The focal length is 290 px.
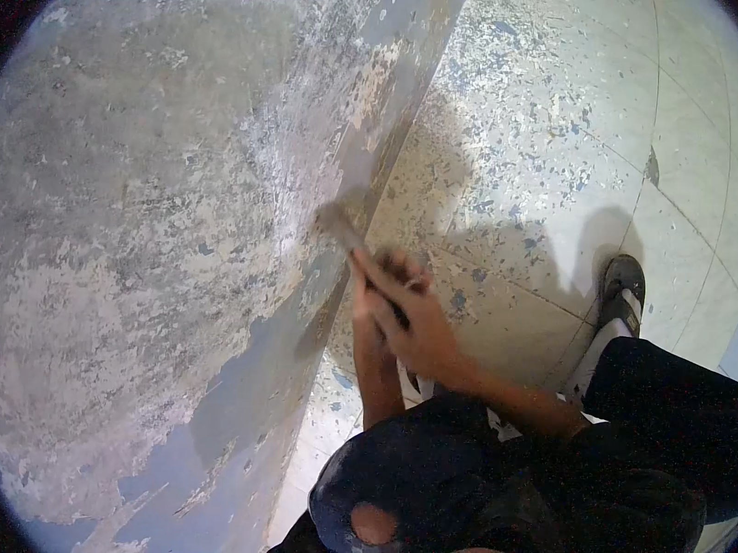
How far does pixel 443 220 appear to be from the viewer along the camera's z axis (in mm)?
444

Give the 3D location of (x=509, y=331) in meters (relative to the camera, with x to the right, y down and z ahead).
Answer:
(0.245, 0.095, 0.445)

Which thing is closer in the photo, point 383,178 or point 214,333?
point 214,333

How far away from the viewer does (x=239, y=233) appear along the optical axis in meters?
0.182

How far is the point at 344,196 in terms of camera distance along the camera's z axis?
1.066ft

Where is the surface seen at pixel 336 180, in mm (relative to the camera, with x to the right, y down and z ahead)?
(-35, -101, 287)

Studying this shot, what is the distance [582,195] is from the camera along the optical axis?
358mm

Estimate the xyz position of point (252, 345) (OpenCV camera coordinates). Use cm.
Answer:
(-11.8, 6.9, 26.3)

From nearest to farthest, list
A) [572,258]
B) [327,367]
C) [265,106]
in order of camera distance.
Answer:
[265,106]
[572,258]
[327,367]

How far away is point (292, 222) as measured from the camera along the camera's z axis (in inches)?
9.78

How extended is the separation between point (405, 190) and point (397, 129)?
10.8cm

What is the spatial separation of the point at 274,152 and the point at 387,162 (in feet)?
0.864

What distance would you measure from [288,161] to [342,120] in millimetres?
77

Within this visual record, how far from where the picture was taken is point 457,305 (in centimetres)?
46.6

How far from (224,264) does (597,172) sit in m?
0.532

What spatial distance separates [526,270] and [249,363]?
42.7 cm

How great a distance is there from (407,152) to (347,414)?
1.824 feet

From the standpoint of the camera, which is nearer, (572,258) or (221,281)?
(221,281)

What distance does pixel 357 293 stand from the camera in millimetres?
296

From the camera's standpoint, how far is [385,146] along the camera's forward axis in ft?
1.195

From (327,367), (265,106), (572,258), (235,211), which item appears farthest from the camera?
(327,367)

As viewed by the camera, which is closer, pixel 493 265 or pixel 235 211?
pixel 235 211

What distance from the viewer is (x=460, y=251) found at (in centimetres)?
44.6
